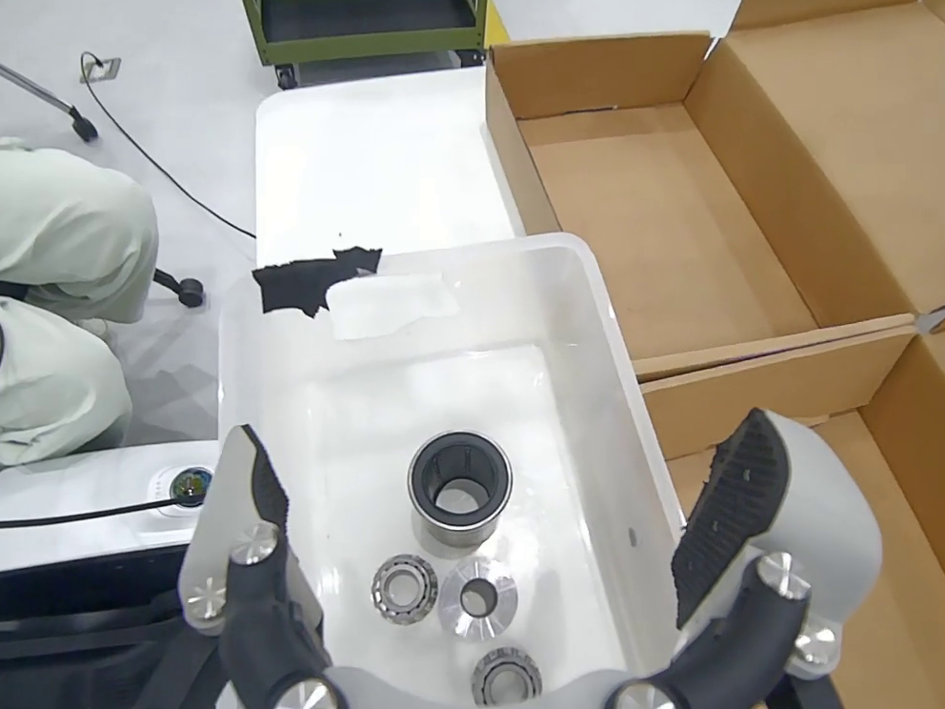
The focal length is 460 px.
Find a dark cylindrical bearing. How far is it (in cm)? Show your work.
Pixel: (458, 459)
Endpoints: (409, 489), (511, 489)
Size in the image = 511 - 409 = 102 px
Real size ~ 5.0 cm
Depth = focal length * real size / size in the image = 460 * 5.0 / 102 = 22.5 cm
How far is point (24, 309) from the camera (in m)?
0.518
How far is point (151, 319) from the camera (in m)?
0.973
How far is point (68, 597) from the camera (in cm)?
52.0
